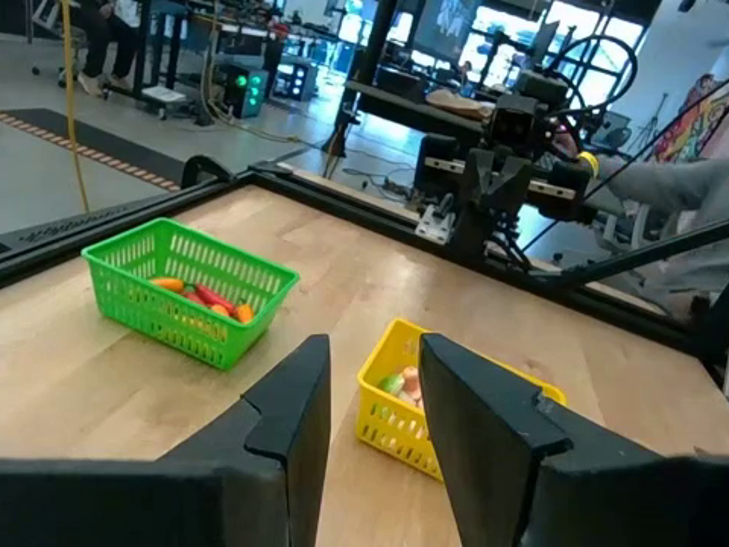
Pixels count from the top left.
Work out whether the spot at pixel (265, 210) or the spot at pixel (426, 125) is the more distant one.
the spot at pixel (426, 125)
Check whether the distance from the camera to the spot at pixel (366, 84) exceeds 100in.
nope
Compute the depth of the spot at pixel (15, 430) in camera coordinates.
10.9in
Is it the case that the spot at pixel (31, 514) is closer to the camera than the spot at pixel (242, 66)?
yep
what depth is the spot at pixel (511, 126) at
22.1in
